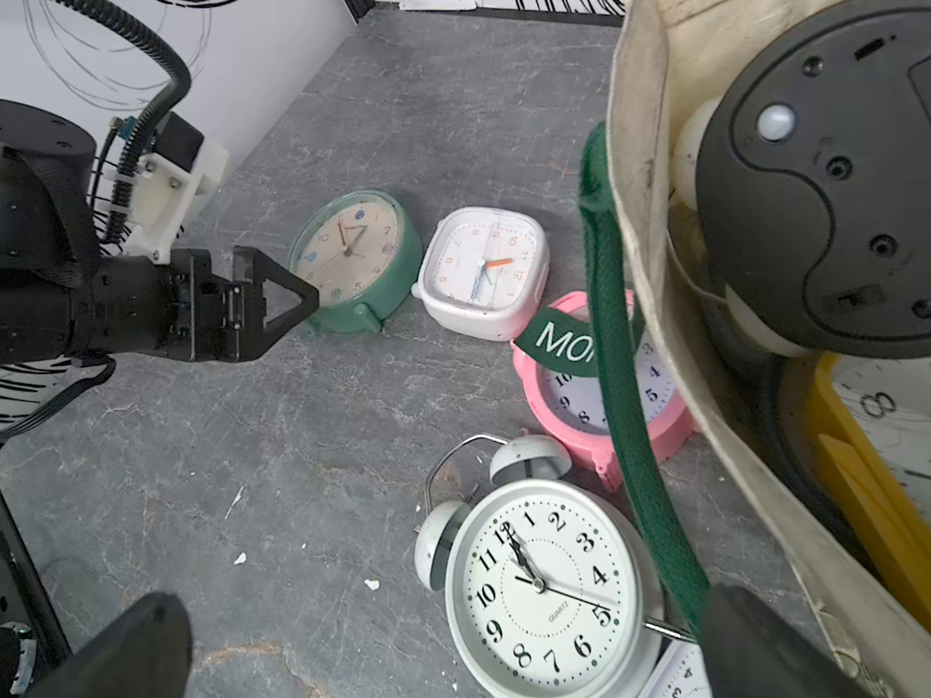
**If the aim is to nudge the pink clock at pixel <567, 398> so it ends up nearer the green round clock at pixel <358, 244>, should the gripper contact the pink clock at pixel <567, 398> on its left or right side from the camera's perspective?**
right

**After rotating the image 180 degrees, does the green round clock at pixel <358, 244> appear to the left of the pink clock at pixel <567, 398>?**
no

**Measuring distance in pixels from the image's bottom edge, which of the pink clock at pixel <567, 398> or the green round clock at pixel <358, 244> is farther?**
the green round clock

